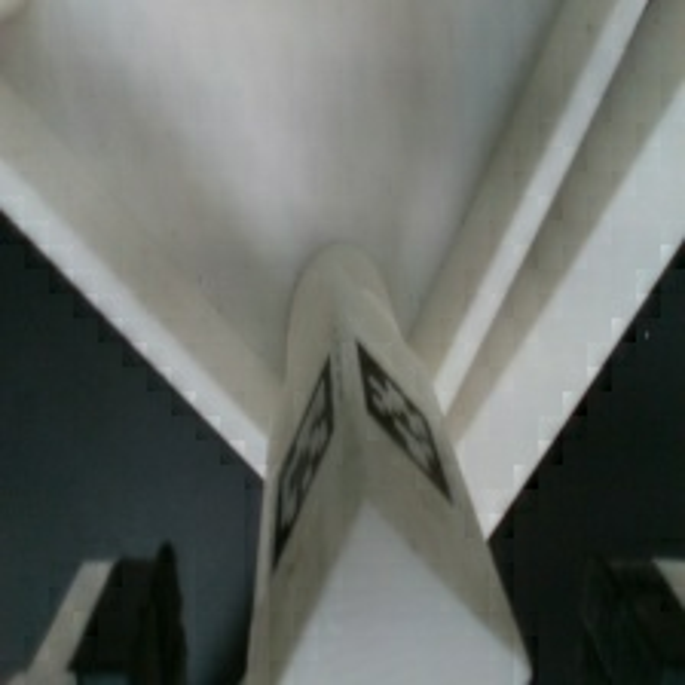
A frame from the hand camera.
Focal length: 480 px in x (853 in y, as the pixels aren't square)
How far is the spot at pixel [322, 218] from where the picture was taken, in cm? Number only. Answer: 14.7
Please compute the straight-line distance between the spot at pixel [478, 181] and the spot at pixel [322, 218]. Answer in cm. Number only. Answer: 4.9
Say which is nearer to the lens: the spot at pixel [13, 521] or the spot at pixel [518, 319]. Answer: spot at pixel [518, 319]
Where along the depth axis is the spot at pixel [267, 392], counting from the camera, in cm? Number only. Answer: 14.5
Checking: how far is the spot at pixel [570, 344] from my camera right now, in cm? Number only. Answer: 13.2
Tell me how far into the scene the spot at pixel [90, 197] sits, measured from the camera. Answer in cm. Number only. Answer: 13.2
